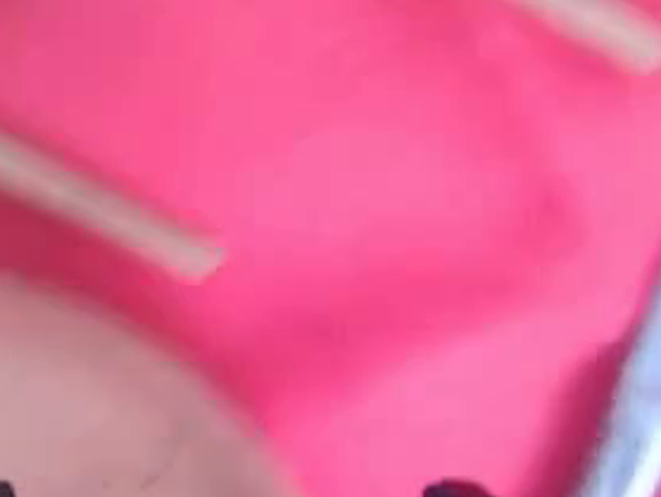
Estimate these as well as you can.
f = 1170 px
The point at [22, 343] is how far from the camera? The depth is 17.6 cm.
Would the point at [272, 48] be more than 10 cm from the camera in this shot? Yep.
Find the distance between the point at [98, 438] and the point at [189, 343]. About 2.1 cm, straight-line.
Distance, the point at [581, 43] to the point at [272, 48]? 4.8 cm or so.
what depth is the point at [98, 438] at Approximately 17.6 cm.
